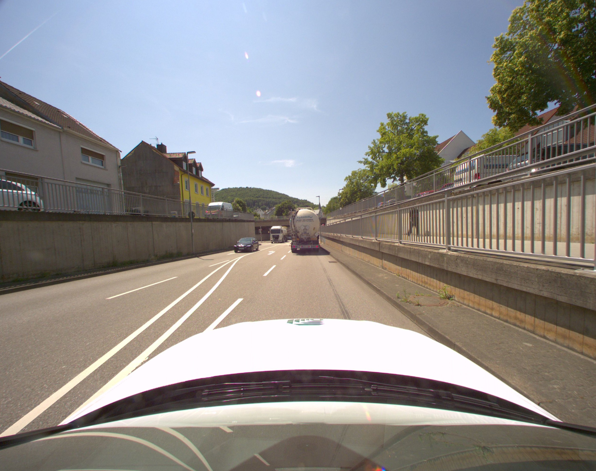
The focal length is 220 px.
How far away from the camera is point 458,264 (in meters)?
4.17

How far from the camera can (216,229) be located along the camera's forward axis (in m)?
24.2

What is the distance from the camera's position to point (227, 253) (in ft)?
68.0

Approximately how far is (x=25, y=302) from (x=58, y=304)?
1.25 m

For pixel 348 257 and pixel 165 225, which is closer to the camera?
pixel 348 257

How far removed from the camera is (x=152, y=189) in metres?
31.8

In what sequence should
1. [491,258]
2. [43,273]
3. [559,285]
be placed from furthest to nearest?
[43,273]
[491,258]
[559,285]

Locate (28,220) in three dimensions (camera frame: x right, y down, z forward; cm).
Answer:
(-947, -45, 771)

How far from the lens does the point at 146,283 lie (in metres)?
7.62

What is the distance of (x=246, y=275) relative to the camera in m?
8.80

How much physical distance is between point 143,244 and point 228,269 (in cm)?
661

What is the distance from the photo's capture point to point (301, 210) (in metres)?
18.3

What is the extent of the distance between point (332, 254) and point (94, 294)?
41.8 ft

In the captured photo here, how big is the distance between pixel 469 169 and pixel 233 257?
14.6m

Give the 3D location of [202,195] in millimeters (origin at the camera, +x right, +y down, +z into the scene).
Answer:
(-17716, -6745, 39606)

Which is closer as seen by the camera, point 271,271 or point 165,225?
point 271,271

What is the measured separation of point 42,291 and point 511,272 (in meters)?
11.3

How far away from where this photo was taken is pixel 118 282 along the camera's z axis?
7.90m

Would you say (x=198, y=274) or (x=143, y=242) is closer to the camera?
(x=198, y=274)

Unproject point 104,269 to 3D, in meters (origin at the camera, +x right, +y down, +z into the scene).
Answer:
(-9.26, 1.62, 10.41)

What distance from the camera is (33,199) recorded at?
8047mm

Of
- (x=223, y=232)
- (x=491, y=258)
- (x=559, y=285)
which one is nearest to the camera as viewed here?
(x=559, y=285)

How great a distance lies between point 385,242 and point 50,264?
12.5 m
